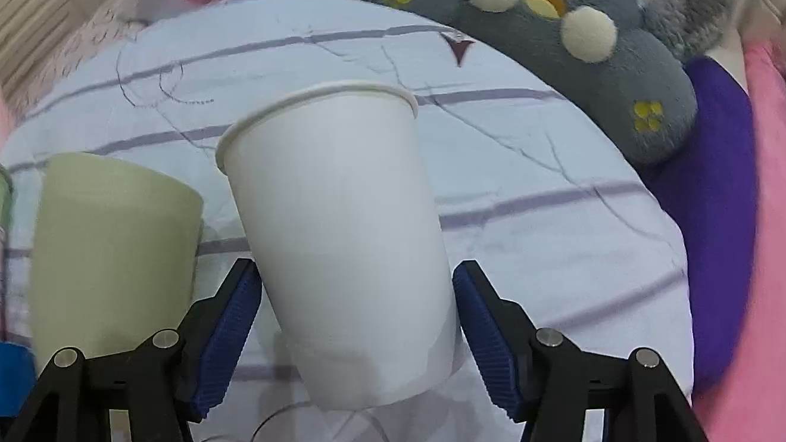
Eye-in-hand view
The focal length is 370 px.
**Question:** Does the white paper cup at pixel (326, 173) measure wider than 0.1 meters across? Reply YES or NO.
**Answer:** NO.

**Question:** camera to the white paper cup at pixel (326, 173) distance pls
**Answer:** Estimated at 3.6 inches.

